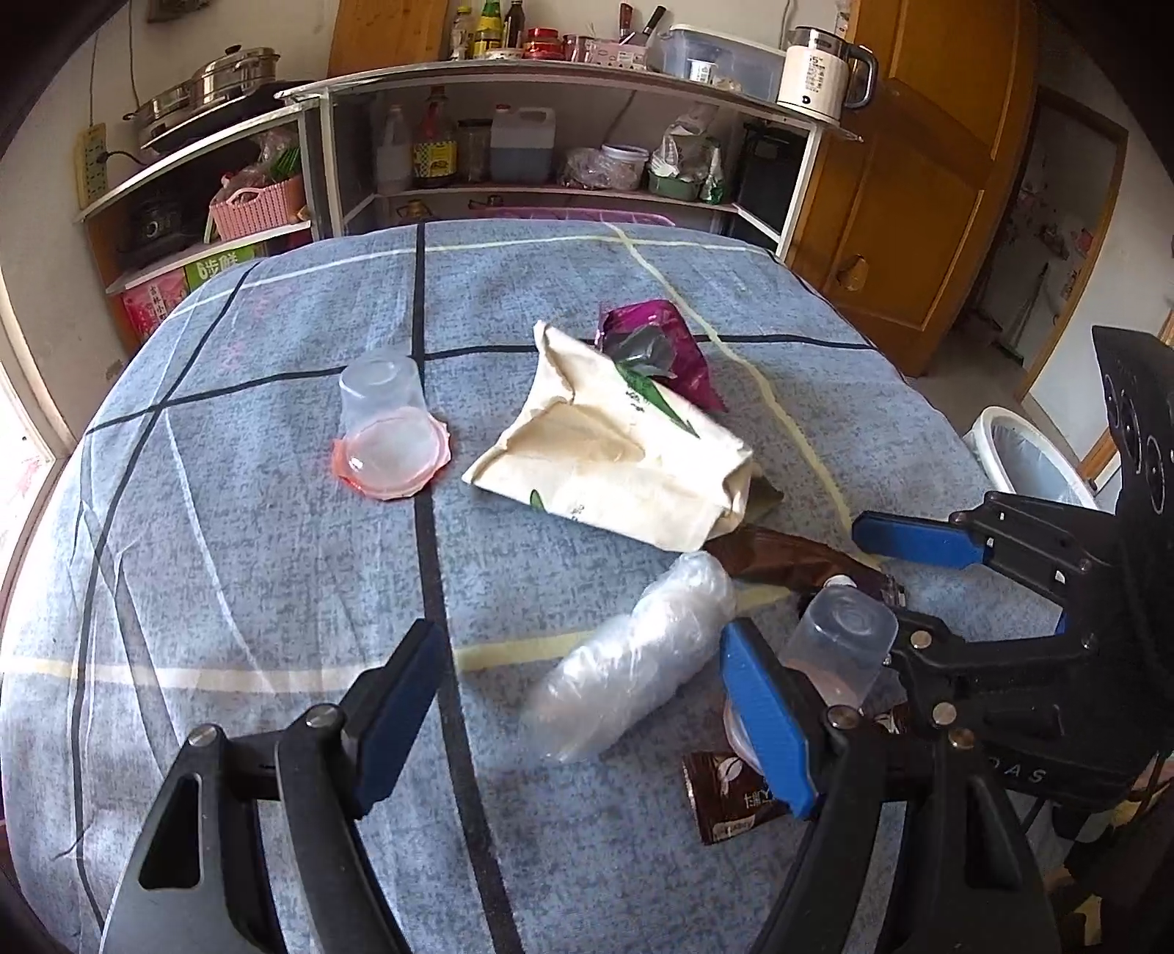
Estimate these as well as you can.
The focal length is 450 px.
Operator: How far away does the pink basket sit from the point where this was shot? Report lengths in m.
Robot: 0.566 m
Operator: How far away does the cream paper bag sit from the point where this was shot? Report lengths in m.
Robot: 0.145 m
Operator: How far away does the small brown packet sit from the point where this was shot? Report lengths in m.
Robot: 0.093 m
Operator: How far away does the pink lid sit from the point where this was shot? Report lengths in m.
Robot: 0.163 m
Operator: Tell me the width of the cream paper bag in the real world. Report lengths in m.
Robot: 0.049 m
